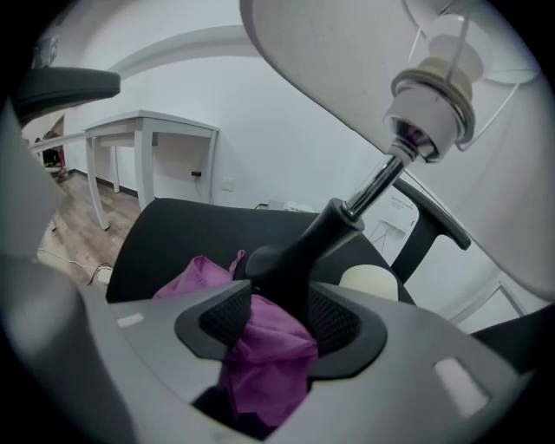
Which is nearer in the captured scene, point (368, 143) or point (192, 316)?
point (192, 316)

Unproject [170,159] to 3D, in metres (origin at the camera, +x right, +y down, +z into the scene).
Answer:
(-0.919, -0.495, 0.841)

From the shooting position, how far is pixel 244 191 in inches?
36.93

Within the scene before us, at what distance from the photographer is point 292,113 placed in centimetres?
68.8

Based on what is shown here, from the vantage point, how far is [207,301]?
6.0 cm

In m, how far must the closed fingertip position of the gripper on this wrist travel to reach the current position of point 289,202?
0.74

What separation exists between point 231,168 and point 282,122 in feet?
1.52

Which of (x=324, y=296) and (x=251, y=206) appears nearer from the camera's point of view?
(x=324, y=296)

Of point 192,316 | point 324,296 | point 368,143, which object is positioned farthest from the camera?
point 368,143

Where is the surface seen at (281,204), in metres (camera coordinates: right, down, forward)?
(0.007, -0.105, 0.903)

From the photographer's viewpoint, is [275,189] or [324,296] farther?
[275,189]

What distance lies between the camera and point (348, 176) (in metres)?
0.83

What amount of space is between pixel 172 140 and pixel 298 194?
1105 millimetres

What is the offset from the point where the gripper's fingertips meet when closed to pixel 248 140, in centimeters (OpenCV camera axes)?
(-20.7, -58.2, 67.4)

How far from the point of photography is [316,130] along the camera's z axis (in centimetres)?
72.3

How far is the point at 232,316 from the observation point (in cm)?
7.3

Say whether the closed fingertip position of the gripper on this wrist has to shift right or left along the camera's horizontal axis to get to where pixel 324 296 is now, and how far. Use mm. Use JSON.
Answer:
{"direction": "right", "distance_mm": 34}

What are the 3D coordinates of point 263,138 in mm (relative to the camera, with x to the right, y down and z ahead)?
(-113, -531, 771)

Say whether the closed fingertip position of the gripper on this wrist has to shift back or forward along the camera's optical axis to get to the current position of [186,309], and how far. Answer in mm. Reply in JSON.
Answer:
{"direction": "back", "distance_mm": 57}

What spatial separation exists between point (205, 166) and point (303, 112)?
30.53 inches

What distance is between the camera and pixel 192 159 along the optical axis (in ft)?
2.77

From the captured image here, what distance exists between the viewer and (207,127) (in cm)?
57.3

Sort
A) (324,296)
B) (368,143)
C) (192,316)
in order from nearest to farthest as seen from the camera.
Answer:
(192,316)
(324,296)
(368,143)

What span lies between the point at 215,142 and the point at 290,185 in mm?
620

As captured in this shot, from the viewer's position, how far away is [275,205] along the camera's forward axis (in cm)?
85.5

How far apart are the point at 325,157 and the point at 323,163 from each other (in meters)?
0.04

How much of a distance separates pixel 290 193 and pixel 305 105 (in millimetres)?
602
